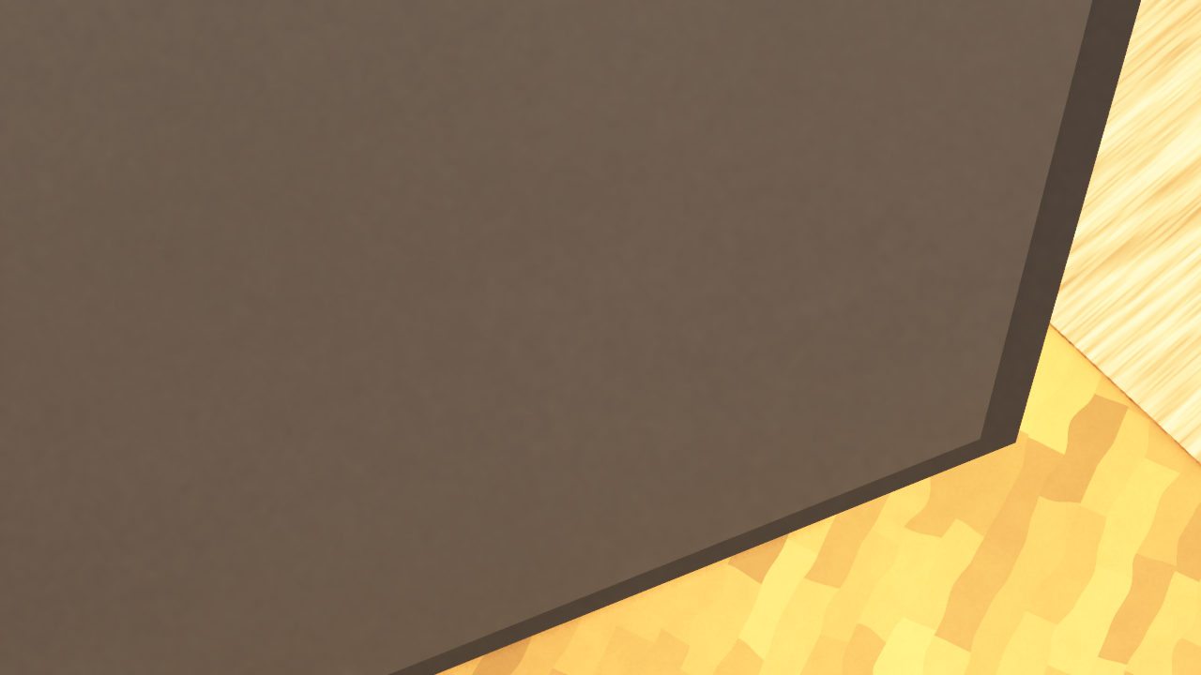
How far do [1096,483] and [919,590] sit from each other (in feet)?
0.16

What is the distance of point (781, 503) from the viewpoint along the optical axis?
551 mm

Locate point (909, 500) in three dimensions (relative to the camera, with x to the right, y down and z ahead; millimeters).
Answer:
(70, 37, 685)

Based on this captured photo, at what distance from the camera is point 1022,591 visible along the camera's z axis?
2.215 ft

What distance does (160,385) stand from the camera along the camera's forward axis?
41.2 centimetres

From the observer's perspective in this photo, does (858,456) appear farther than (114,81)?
Yes

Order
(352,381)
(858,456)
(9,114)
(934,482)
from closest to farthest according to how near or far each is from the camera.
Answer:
(9,114) → (352,381) → (858,456) → (934,482)

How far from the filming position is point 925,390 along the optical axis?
53.1 centimetres

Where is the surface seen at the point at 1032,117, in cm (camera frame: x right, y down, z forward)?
(6.4, -3.3, 45.1)

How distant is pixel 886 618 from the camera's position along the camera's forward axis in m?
0.67

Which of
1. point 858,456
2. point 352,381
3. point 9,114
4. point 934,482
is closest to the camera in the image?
point 9,114

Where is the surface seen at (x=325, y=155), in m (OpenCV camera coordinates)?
(-0.034, -0.023, 0.376)

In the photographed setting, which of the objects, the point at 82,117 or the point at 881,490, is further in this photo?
the point at 881,490

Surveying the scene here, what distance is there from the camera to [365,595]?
508mm

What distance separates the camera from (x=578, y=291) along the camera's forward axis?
1.441 ft

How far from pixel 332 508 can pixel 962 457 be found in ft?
0.49

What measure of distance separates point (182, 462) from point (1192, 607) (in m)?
0.31

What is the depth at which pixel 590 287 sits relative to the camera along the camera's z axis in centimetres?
44.0

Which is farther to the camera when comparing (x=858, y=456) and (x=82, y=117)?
(x=858, y=456)

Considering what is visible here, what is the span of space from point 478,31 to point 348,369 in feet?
0.27

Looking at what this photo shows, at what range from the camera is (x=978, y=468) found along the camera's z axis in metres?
0.69

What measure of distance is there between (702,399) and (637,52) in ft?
0.39

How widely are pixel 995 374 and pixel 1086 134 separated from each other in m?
0.08
